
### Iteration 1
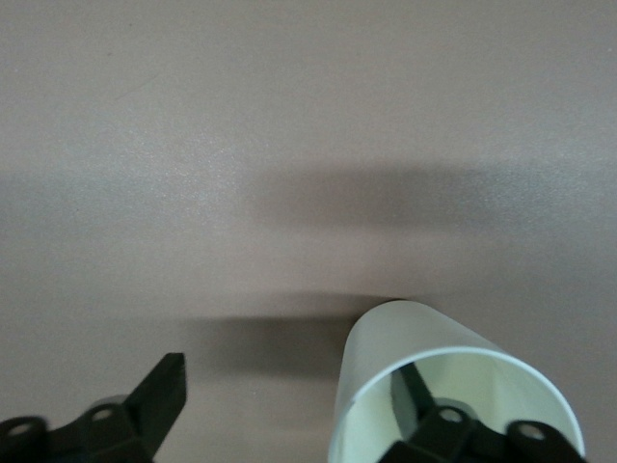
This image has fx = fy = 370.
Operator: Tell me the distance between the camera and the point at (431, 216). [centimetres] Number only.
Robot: 18.8
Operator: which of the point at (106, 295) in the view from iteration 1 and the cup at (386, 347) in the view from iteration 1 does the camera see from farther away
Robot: point at (106, 295) in the view from iteration 1

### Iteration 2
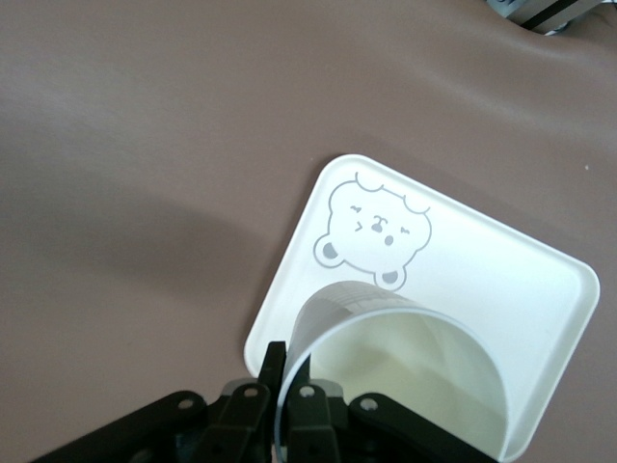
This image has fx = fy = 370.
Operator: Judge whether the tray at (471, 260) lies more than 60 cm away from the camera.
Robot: no
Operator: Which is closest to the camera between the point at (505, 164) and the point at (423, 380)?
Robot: point at (423, 380)
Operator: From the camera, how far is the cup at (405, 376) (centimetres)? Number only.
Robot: 18.9

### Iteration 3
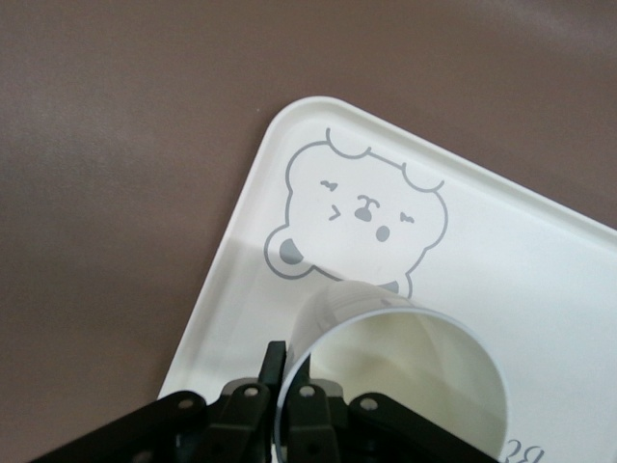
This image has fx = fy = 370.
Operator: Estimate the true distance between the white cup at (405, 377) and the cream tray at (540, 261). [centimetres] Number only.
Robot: 12.6

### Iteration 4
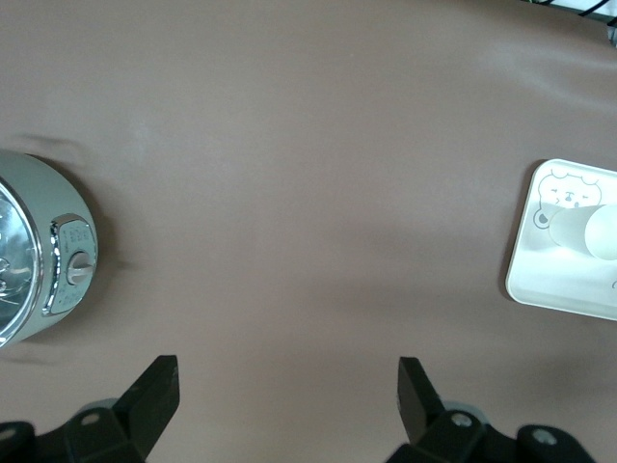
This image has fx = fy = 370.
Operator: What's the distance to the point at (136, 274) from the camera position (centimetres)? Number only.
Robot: 53.6
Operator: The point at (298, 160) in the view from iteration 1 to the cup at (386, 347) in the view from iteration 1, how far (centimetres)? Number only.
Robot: 10.1
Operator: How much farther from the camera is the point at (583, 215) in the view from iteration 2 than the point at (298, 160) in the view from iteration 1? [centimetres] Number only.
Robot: 18.8

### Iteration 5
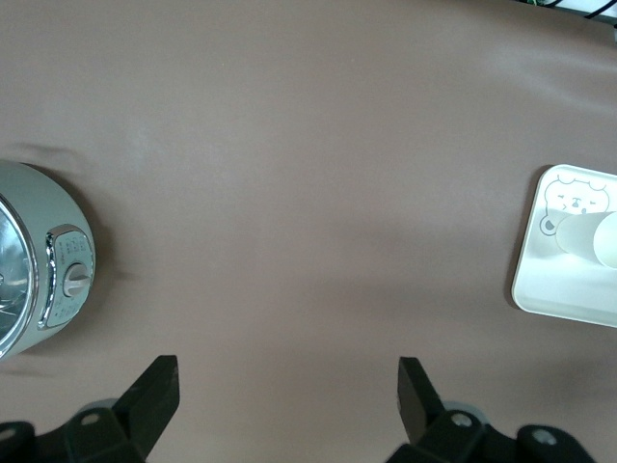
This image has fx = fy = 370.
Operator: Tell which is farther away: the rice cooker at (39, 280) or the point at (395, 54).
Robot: point at (395, 54)
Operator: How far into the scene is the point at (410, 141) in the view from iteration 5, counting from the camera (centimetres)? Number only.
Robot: 52.9
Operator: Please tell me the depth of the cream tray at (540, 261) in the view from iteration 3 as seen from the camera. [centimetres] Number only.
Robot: 23.9
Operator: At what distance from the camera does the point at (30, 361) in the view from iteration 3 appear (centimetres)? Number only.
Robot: 20.5
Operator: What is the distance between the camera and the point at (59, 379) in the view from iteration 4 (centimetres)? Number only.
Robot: 54.5
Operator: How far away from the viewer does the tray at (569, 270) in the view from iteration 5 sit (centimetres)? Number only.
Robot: 55.9
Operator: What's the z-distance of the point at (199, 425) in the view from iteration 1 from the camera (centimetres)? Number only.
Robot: 20.2
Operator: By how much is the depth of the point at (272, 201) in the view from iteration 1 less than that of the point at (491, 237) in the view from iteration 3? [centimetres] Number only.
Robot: 4.6
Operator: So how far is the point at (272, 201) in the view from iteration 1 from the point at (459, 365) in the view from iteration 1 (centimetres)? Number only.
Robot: 12.8
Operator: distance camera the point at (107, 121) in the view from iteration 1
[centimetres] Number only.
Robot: 18.3
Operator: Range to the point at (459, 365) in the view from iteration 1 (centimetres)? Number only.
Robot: 19.2
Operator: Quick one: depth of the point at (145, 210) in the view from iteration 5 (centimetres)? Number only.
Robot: 51.7
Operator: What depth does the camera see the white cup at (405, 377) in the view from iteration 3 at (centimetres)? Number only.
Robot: 18.7
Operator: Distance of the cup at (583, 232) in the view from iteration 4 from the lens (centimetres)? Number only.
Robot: 48.3
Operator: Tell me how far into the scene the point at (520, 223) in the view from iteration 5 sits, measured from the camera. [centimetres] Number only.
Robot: 55.1
